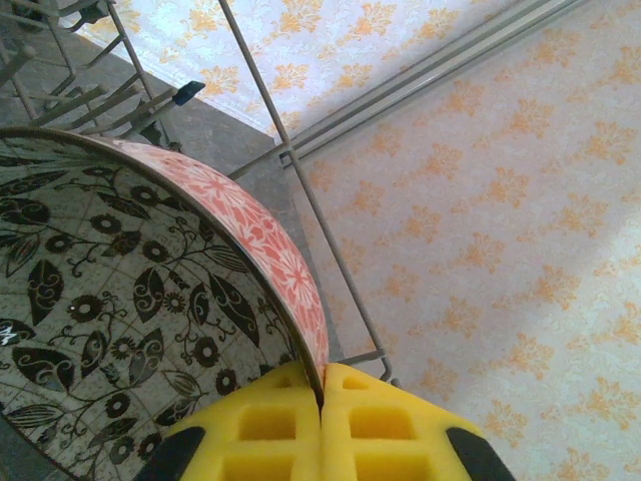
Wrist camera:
Of the floral bowl at (130, 301) and the spot at pixel (396, 47), which one is farther from the camera? Format: JSON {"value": "spot at pixel (396, 47)"}
From the camera, how far is the spot at pixel (561, 85), in cm? A rough figure will do. Format: JSON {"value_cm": 50}
Along the viewing direction, how far away is the spot at pixel (148, 288), in cm? A rough figure will do. Format: JSON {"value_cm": 14}
How far does the floral bowl at (130, 301) sit from the spot at pixel (561, 85), in cm? A rough figure will do. Format: JSON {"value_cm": 57}
Does the gap between the lens and the spot at pixel (387, 140) exceed 30 cm? Format: JSON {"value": true}
Measured from the camera, is the spot at pixel (535, 464) farther than the spot at pixel (367, 174)? Format: JSON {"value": false}
How far into the scene is the spot at pixel (388, 153), counting from the camera, in cm? A rough figure will do. Format: JSON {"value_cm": 60}
